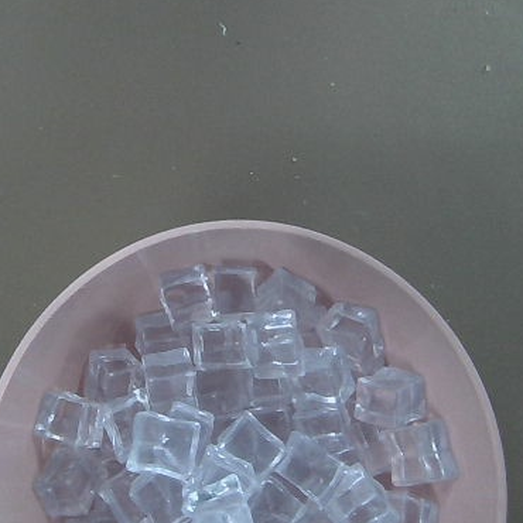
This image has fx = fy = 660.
Does the ice at pixel (389, 395) measure wider than 60 mm across?
Answer:
No
